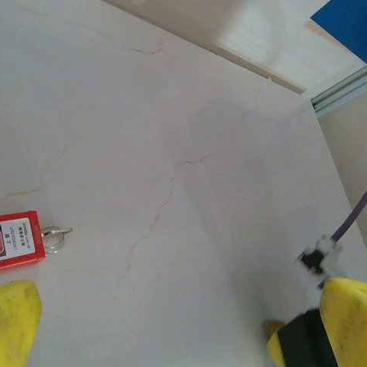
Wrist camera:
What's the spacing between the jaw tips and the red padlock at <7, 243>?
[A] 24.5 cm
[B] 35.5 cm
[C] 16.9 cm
[C] 16.9 cm

